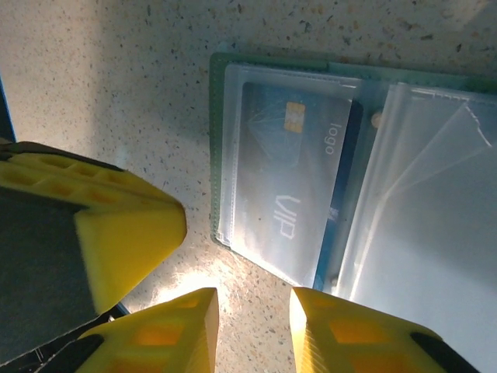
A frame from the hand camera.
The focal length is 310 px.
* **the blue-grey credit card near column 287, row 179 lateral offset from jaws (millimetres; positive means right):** 14
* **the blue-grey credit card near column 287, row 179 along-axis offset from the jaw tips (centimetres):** 4.9
